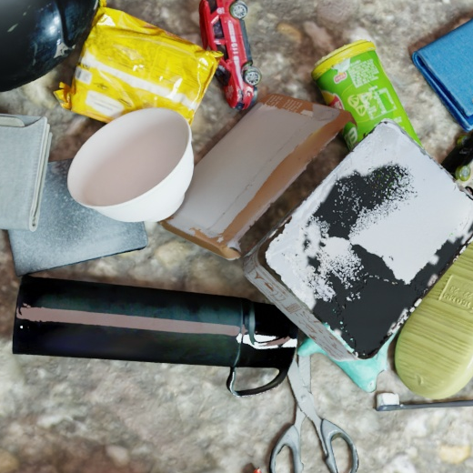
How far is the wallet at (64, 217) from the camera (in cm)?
76.6
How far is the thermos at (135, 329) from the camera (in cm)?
74.0
